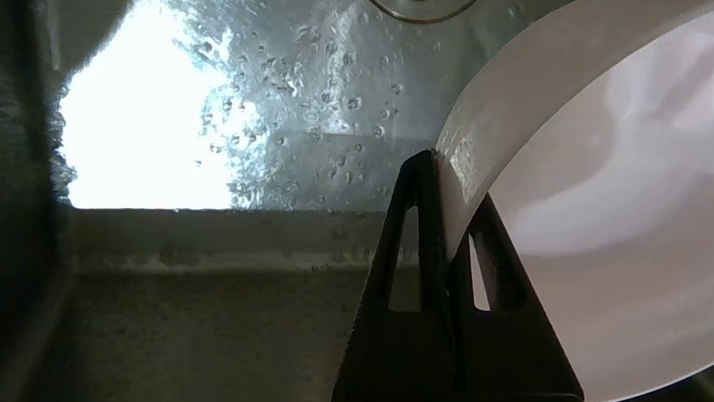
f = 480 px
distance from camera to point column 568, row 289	171 mm.
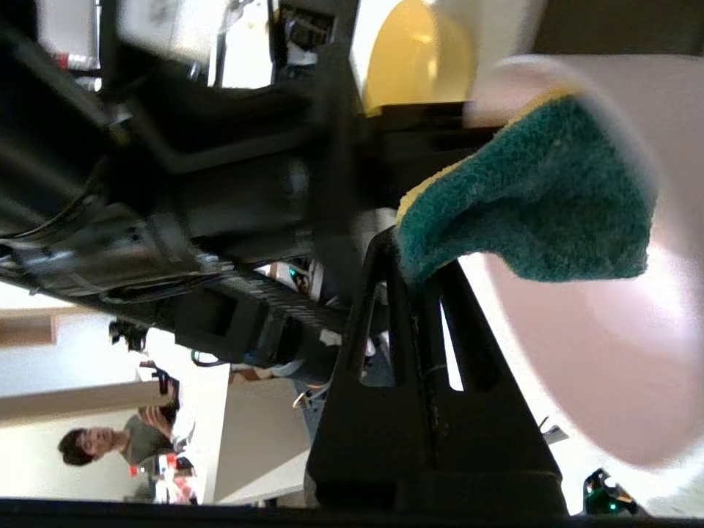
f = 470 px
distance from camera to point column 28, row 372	4187 mm.
